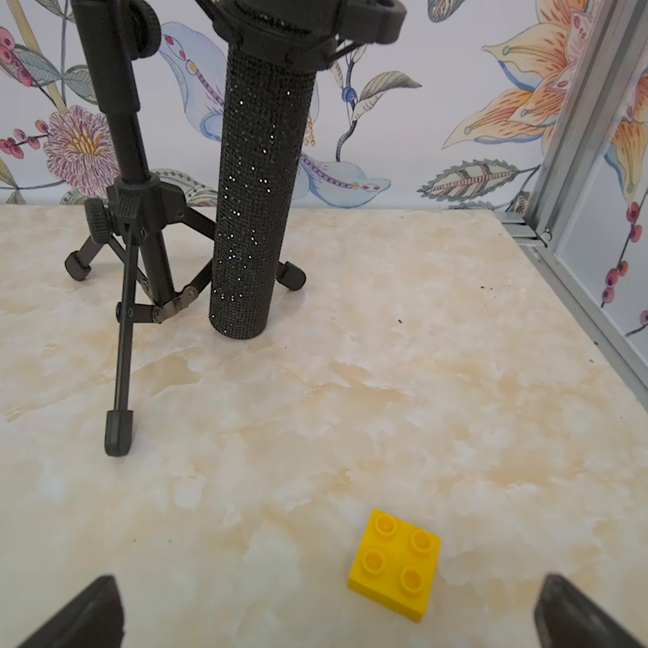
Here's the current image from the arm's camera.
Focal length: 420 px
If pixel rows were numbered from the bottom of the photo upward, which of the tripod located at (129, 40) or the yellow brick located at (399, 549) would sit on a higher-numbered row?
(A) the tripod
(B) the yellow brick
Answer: A
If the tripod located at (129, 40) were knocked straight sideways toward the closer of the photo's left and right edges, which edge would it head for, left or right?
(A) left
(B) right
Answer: A
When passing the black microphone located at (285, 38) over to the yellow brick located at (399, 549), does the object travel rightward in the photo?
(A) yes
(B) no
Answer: A
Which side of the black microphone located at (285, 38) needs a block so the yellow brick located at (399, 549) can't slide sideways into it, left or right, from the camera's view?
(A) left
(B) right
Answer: B
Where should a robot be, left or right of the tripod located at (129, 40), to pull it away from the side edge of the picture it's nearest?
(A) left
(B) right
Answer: B
